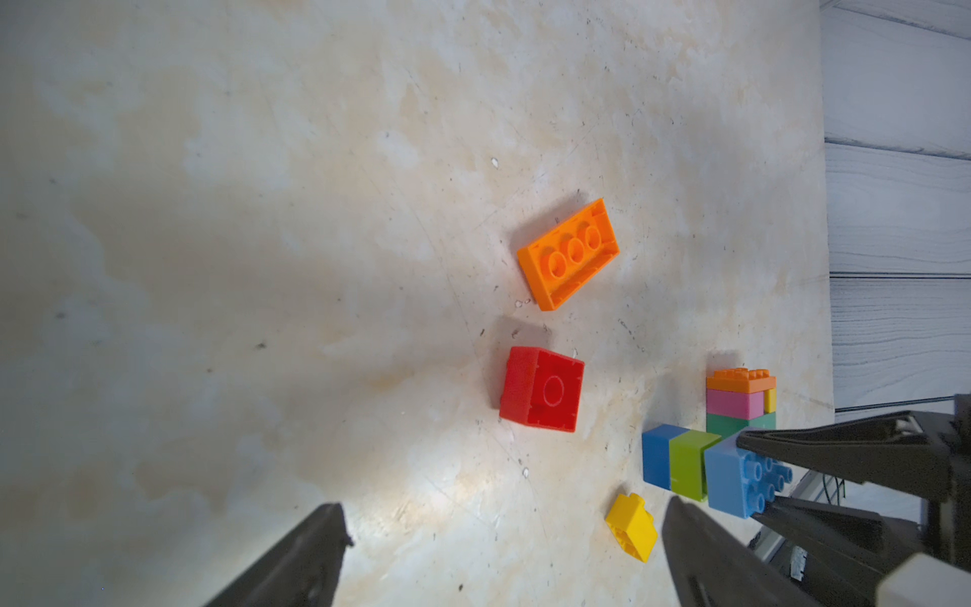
Distance (the orange brick at pixel x=571, y=254, the blue brick at pixel x=746, y=477): 6 inches.
